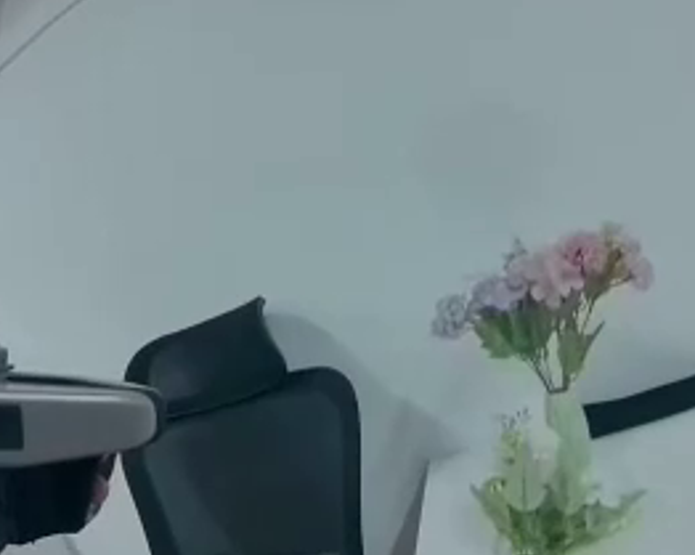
range offset point (173,86) behind point (624,158) (cm): 23.1
point (311,176) range from camera (cm): 76.2
point (221,168) depth (from camera) (cm): 81.1
larger camera distance point (497,487) or point (330,118): point (330,118)
camera-to-point (383,176) distance (cm): 73.0
Euclidean point (497,487)–point (221,168) (cm): 74.4
